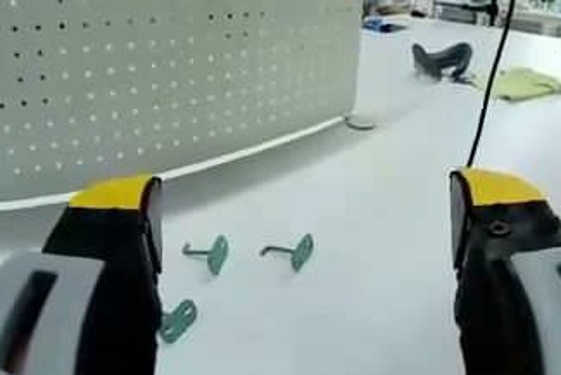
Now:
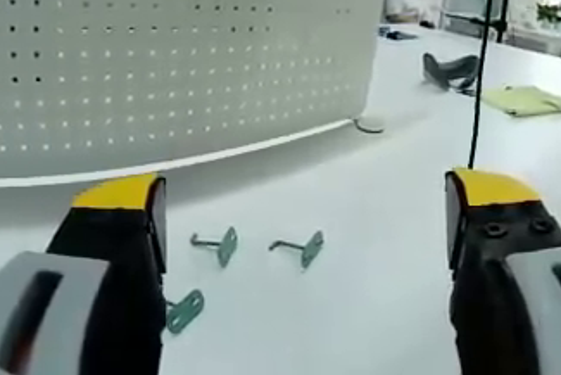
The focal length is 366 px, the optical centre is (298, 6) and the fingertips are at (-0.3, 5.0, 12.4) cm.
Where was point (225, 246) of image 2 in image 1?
[215, 254]
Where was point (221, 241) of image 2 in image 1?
[211, 249]
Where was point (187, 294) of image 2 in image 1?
[179, 304]
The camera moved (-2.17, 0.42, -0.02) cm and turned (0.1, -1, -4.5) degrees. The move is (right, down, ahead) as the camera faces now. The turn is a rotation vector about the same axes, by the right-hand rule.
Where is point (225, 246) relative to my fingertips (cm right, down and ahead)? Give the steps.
In image 1: (215, 254)
Lens distortion: too large to triangulate
Depth by eye ≈ 26.7 cm
Right of the camera ≈ -6.5 cm
Down from the camera ≈ 21.1 cm
Offset = (right, down, depth) - fingertips = (-6.5, 21.1, 26.7) - (-0.3, 5.0, 12.4) = (-6.2, 16.1, 14.3) cm
Between the fingers? no
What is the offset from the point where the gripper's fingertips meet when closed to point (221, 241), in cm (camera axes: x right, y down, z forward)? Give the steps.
In image 1: (211, 249)
Lens distortion: too large to triangulate
Depth by eye ≈ 26.7 cm
Right of the camera ≈ -6.7 cm
Down from the camera ≈ 20.5 cm
Offset = (right, down, depth) - fingertips = (-6.7, 20.5, 26.7) - (-0.3, 5.0, 12.4) = (-6.4, 15.5, 14.3) cm
Between the fingers? no
